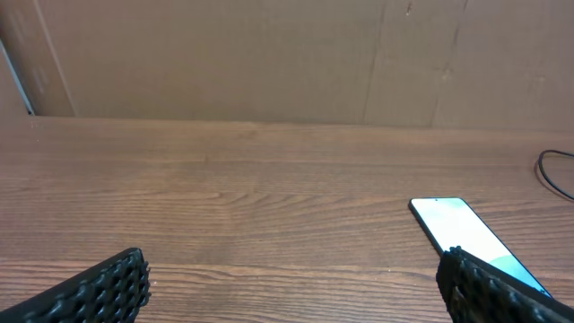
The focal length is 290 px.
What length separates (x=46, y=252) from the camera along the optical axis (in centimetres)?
30.5

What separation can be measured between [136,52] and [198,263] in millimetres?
464

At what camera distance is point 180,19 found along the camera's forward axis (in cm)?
53.2

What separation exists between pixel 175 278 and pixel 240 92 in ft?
1.329

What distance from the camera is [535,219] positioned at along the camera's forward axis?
0.372 metres

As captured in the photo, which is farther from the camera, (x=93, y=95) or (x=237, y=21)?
(x=93, y=95)

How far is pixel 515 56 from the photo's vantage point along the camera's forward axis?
55.0cm

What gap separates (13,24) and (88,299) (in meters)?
0.736

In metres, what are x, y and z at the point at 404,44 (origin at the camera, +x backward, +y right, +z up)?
(-0.542, 0.219, 0.220)

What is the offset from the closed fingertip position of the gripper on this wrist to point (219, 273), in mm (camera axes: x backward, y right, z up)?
(-193, -67, -77)

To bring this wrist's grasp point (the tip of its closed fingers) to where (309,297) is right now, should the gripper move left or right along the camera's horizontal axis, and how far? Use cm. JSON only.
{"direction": "right", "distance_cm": 2.1}

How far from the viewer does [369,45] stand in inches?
21.41

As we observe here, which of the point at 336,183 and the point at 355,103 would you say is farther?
the point at 355,103

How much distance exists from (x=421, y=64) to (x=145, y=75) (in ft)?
1.796

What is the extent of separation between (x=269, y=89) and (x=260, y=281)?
40.6cm

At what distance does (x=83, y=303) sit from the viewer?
7.0 centimetres

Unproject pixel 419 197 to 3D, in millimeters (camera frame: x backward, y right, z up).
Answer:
(-404, 183, -50)

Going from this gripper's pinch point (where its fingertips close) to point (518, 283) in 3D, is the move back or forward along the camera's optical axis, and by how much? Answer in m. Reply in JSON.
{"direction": "back", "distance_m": 0.026}

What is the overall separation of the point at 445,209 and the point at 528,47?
412 millimetres

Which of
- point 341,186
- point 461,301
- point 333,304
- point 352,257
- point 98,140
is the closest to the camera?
point 461,301

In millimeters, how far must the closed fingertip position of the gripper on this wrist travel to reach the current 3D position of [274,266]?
216

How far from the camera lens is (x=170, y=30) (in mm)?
543

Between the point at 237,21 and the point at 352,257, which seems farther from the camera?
the point at 237,21

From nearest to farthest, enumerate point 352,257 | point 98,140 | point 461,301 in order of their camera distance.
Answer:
point 461,301 < point 352,257 < point 98,140

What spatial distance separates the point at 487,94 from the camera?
589 mm

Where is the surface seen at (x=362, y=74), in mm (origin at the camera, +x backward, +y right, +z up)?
(-571, 147, 173)

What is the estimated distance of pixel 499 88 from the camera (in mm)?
582
